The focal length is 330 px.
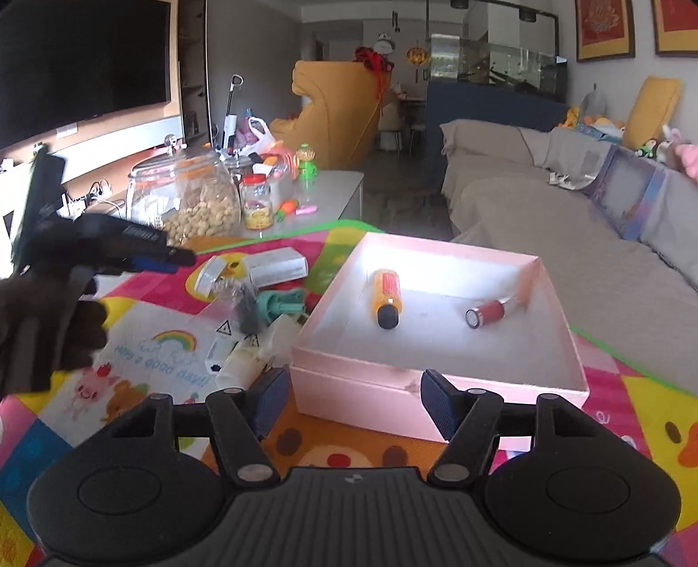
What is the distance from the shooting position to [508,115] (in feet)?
5.900

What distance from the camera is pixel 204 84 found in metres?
2.545

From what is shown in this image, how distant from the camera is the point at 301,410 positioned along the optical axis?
0.788 ft

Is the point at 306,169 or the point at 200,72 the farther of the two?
the point at 200,72

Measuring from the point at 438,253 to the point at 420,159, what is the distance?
3.411m

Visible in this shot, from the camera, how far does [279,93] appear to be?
12.617ft

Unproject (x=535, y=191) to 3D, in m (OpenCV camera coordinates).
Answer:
(0.697, -0.351, 1.080)

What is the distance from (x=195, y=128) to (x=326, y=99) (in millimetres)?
1587

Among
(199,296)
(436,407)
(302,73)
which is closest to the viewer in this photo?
(436,407)

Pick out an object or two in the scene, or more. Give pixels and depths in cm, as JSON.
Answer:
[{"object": "red cylinder", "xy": [492, 311], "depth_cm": 32.1}, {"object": "orange bottle", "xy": [387, 294], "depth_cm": 33.9}, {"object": "white-capped bottle", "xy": [215, 274], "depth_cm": 36.5}, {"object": "pink box", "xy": [439, 249], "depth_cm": 35.0}]

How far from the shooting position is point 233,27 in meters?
2.637

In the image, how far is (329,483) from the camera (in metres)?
0.051

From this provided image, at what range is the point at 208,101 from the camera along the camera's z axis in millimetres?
2676

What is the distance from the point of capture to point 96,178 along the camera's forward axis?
1.817 m

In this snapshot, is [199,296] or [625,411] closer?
[625,411]

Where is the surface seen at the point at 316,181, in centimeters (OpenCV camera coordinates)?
(-13.6, -42.2, 132.5)

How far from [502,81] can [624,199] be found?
1.548m

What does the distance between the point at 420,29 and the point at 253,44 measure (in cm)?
275.7
